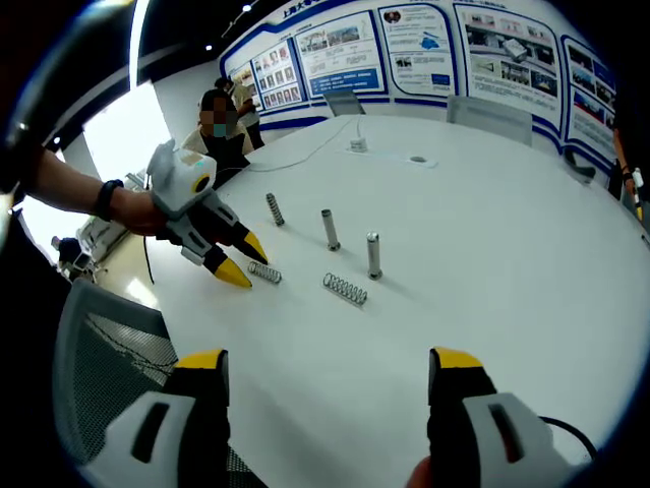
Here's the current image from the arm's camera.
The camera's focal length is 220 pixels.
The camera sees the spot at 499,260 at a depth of 20.5 cm.
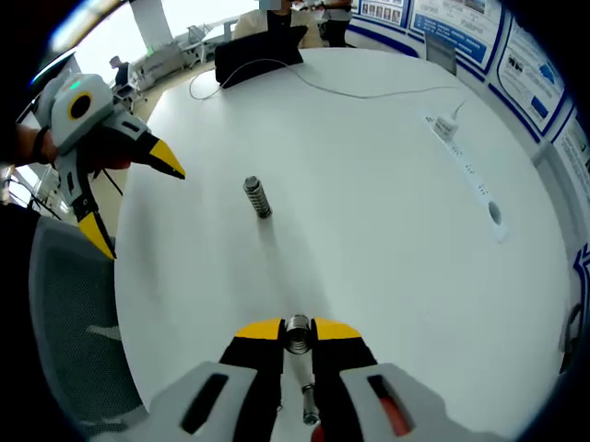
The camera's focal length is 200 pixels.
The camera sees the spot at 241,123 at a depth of 27.1 cm.
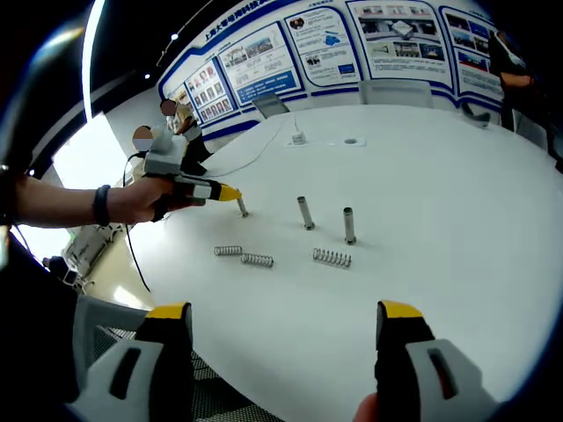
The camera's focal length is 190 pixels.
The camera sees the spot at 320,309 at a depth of 19.0 cm.
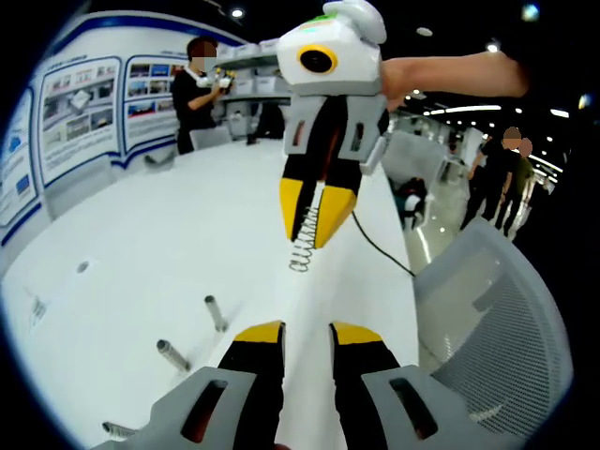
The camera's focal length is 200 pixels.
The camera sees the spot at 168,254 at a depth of 29.5 cm.
